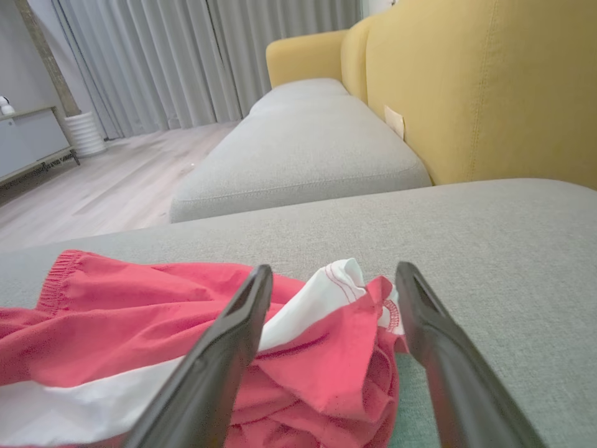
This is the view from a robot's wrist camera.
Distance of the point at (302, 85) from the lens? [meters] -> about 2.20 m
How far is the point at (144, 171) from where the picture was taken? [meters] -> about 2.27 m
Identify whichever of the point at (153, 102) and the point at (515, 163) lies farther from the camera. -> the point at (153, 102)
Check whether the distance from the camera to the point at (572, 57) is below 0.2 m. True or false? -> false
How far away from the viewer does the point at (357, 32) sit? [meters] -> about 1.58 m
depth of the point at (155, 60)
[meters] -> about 3.50 m
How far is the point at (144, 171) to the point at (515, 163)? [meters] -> about 2.30 m
